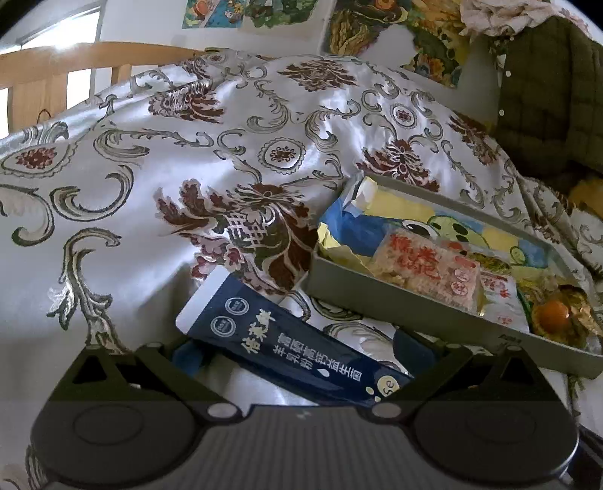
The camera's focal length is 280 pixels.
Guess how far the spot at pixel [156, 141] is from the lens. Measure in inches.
approx. 9.2 inches

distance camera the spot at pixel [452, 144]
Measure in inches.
approx. 19.3 inches

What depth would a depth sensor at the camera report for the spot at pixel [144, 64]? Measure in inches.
approx. 17.0 inches

